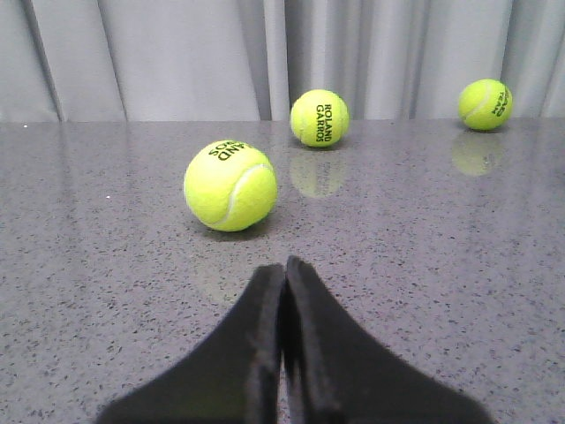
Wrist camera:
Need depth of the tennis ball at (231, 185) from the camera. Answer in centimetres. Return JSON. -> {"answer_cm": 29.8}
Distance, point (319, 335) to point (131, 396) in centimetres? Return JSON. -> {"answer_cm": 3.3}
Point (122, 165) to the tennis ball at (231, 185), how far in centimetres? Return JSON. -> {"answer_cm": 22.9}
